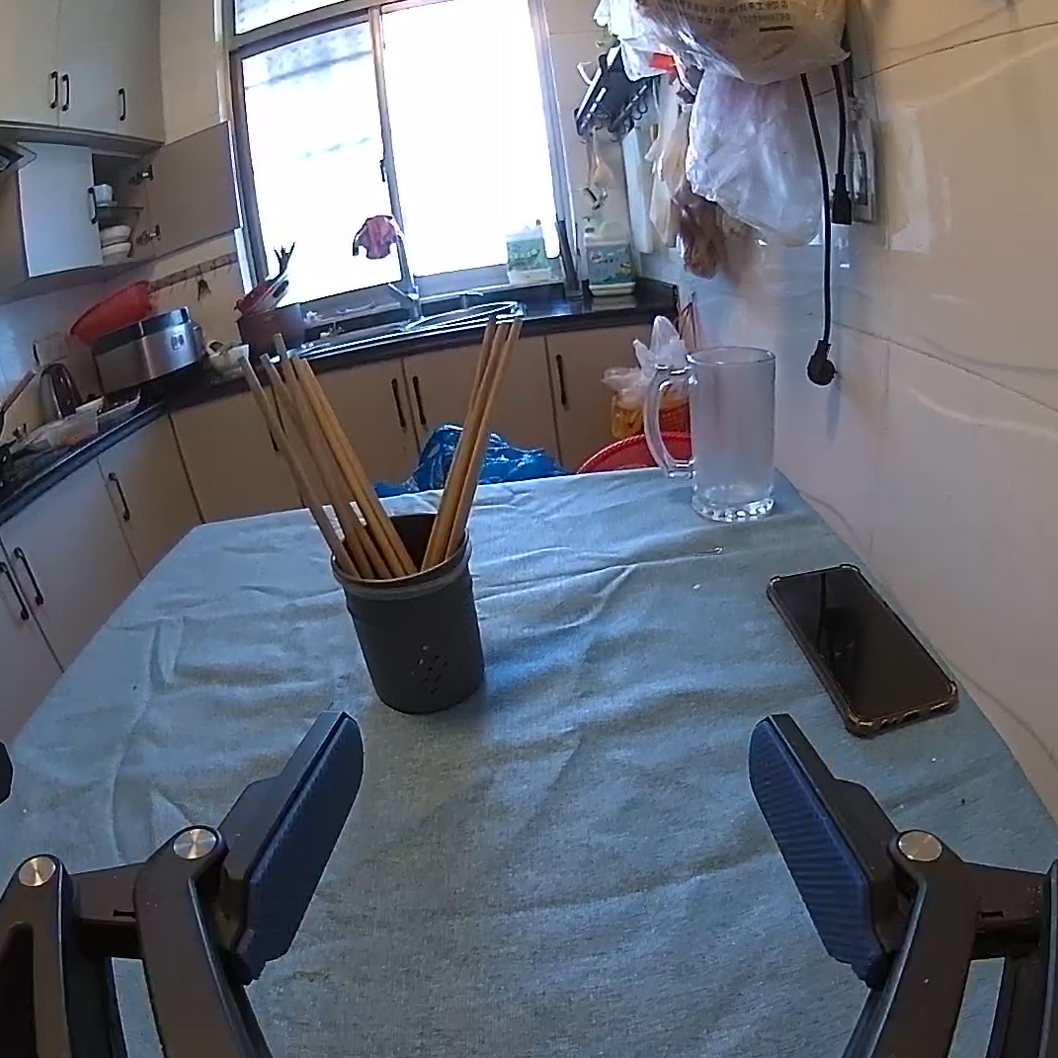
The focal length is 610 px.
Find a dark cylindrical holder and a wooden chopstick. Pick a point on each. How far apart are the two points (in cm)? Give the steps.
Dark cylindrical holder: at (415, 625), depth ≈ 33.0 cm
Wooden chopstick: at (321, 514), depth ≈ 33.6 cm
Offset in the image plane ≈ 8.6 cm
Depth offset = 33.6 − 33.0 = 0.6 cm
Straight-line distance = √(offset in the image plane² + depth offset²) = √(8.6² + 0.6²) = 8.6 cm
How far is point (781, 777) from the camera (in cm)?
9.8
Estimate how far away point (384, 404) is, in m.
1.498
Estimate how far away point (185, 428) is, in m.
1.473
